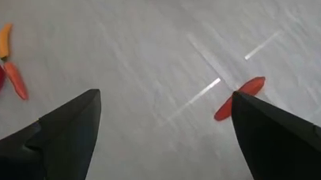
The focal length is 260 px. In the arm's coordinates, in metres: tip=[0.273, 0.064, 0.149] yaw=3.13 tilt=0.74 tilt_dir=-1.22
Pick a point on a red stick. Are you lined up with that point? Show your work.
Red stick: at (253, 86)
Where the gripper would land if lowered vertically: (203, 122)
Offset right in the picture ≈ 0.049 m
Offset up in the picture ≈ 0.032 m
Picture right, in the arm's axes = (cos(yaw), sin(yaw)) = (cos(3.13), sin(3.13)) = (-1.000, 0.012)
Picture up, in the arm's axes = (-sin(yaw), cos(yaw)) = (-0.012, -1.000)
Move = offset right × picture right + offset up × picture up = 0.049 × (-1.000, 0.012) + 0.032 × (-0.012, -1.000) = (-0.049, -0.031) m
Goal = tip + move = (0.273, 0.064) + (-0.049, -0.031) = (0.224, 0.033) m
Distance to move = √((-0.049)² + (-0.031)²) = 0.058 m
Lined up (within 0.02 m)? 0.058 ≥ 0.02, so no
